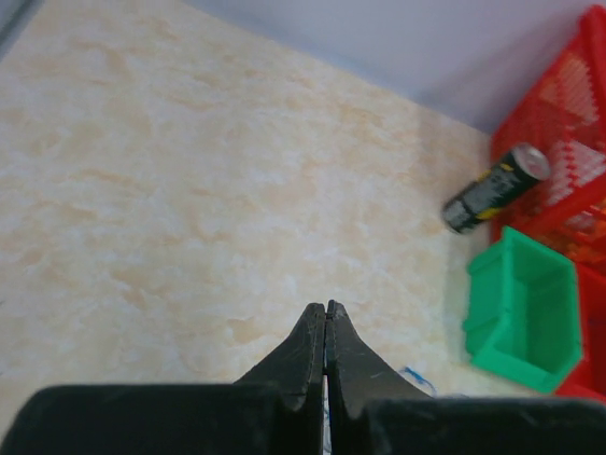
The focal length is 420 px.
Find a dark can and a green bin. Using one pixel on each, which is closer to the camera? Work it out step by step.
Dark can: pixel (523, 167), depth ≈ 50.4 cm
Green bin: pixel (523, 331), depth ≈ 58.9 cm
Depths: 50.4 < 58.9
Answer: dark can
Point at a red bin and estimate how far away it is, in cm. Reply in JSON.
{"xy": [592, 113], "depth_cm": 49.8}
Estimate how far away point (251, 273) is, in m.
0.472
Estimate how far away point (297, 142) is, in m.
0.578
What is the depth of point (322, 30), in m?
0.641
